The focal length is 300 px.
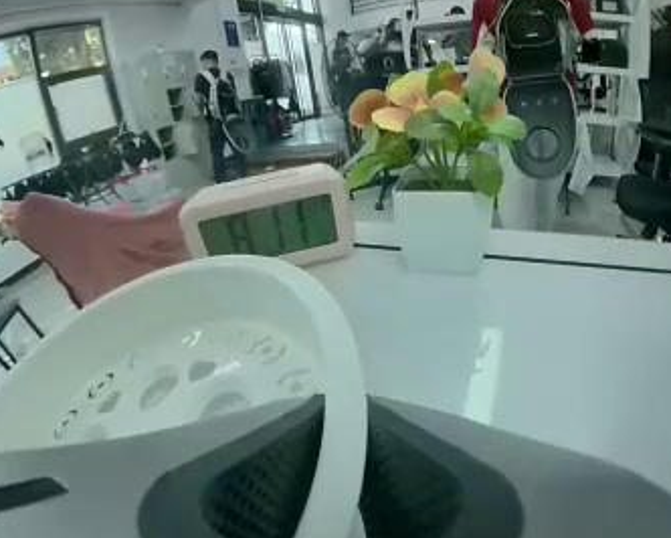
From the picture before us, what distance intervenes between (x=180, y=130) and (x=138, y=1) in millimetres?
1915

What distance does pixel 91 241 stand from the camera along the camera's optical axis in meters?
1.022

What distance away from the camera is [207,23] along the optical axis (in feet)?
11.778

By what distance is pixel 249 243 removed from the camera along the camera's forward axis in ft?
0.792

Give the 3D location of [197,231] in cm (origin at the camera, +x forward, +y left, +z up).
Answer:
(23.1, 11.1, 2.9)

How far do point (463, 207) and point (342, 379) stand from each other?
0.441 feet

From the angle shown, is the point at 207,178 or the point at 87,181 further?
the point at 207,178

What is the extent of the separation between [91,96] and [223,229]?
172.94 inches

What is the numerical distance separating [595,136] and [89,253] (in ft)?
12.387

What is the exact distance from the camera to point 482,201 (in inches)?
6.88

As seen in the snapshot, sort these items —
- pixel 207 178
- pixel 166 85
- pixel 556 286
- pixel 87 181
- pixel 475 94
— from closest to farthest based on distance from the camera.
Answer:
pixel 475 94, pixel 556 286, pixel 87 181, pixel 166 85, pixel 207 178

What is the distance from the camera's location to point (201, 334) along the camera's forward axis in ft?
0.556

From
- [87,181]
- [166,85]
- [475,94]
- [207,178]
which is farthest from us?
[207,178]

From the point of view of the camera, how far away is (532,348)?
0.160m

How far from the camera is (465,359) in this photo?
16.7cm

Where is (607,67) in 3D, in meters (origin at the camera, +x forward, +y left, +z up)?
(1.594, -2.145, 1.544)

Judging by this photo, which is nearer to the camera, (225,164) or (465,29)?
(465,29)

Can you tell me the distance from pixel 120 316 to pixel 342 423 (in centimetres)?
15.2

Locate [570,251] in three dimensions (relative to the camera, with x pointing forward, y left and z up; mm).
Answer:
(220, -200, 12)

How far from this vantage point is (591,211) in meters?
1.810

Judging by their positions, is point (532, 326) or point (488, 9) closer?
point (532, 326)

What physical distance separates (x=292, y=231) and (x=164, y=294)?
0.109m

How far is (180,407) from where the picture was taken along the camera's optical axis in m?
0.151
